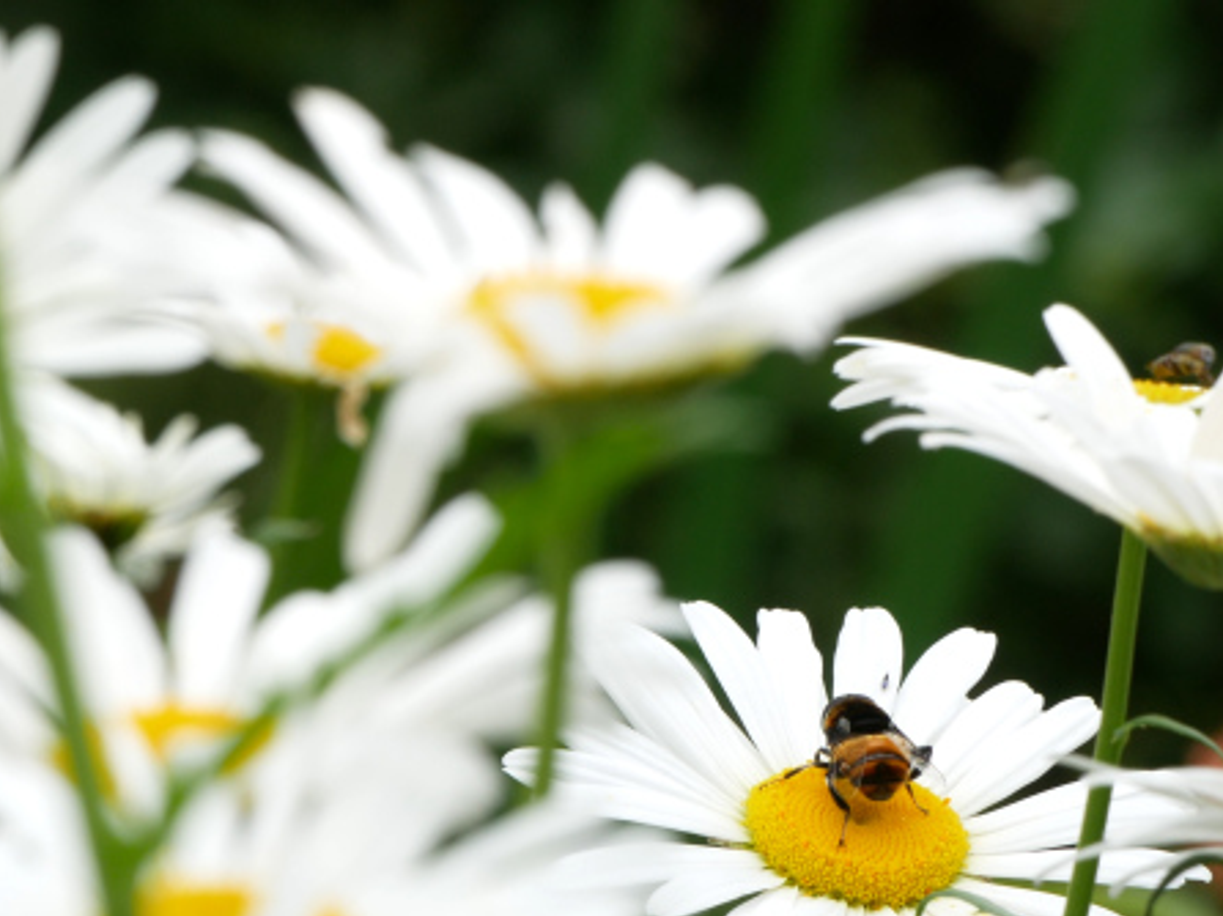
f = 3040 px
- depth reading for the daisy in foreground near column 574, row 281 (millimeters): 272
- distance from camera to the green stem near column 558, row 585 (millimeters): 243
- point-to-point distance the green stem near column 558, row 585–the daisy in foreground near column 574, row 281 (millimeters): 40
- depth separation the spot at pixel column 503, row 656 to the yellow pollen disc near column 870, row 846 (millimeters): 122
